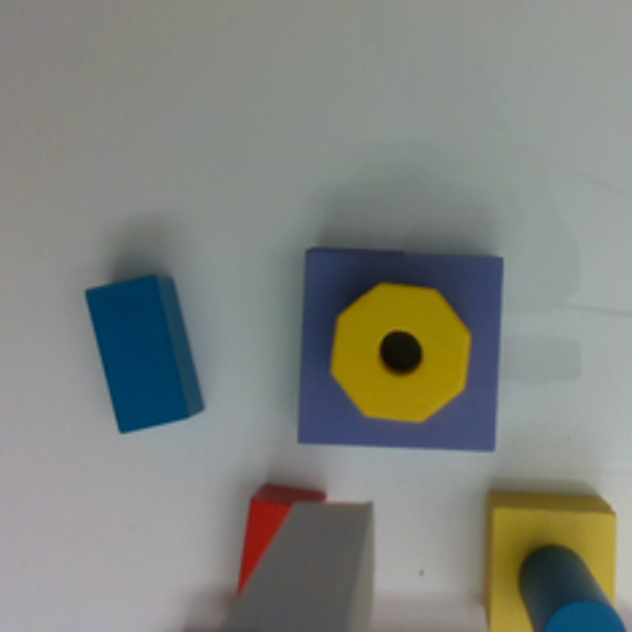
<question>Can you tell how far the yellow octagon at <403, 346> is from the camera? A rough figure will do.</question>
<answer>The depth is 32cm.</answer>
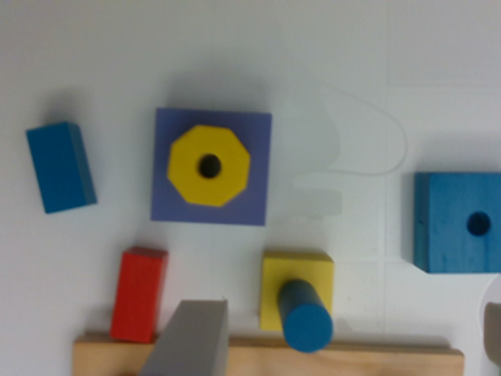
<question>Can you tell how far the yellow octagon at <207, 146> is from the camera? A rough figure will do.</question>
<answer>The depth is 30cm.</answer>
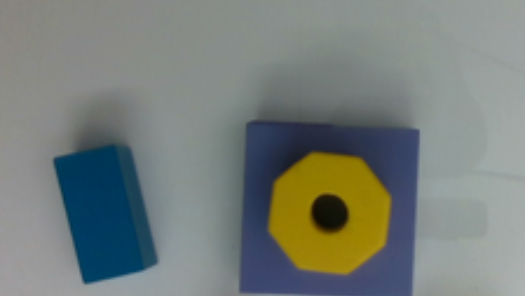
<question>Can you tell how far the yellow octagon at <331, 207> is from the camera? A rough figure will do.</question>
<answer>The depth is 32cm.</answer>
